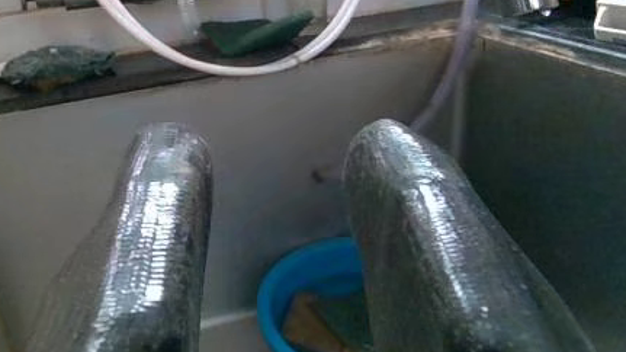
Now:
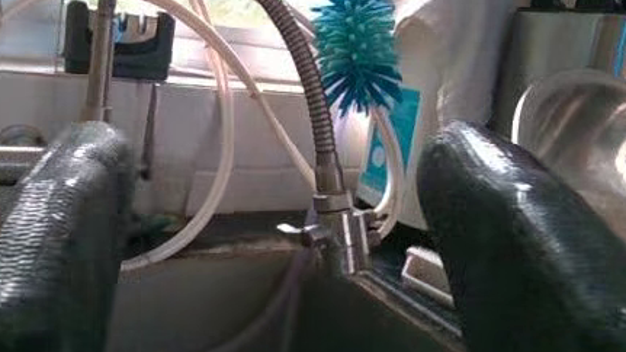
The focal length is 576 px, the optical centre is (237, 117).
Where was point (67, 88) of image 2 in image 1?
out of view
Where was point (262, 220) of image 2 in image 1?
[412, 13]
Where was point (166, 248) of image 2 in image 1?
[312, 46]
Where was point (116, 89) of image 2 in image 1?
out of view
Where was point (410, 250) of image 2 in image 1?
[601, 1]
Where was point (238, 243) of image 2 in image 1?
[390, 36]
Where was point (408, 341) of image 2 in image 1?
[611, 95]
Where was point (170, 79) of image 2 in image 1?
out of view
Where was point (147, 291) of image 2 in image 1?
[300, 96]
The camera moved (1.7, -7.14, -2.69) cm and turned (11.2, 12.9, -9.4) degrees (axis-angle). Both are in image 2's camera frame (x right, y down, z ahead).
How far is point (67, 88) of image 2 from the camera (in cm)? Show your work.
Same point in image 1: out of view, so can't triangulate
Estimated depth: about 46.6 cm
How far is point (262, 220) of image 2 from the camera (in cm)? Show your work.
Same point in image 1: (412, 13)
Lens distortion: small
Without the rotation = (412, 13) rotated by (-11.2, -12.9, 9.4) degrees = (281, 147)
Parallax in y = 147 - 220 = -73 px
Pixels from centre = 147 - 117 = 30 px
Depth = (focal length * move down - pixels from centre * move ahead) / parallax = (576 * (-7.14) - 30 * (-2.69)) / (-73) = (-4112.64 - (-80.7)) / (-73) = -4031.94 / (-73) = 55.2 cm
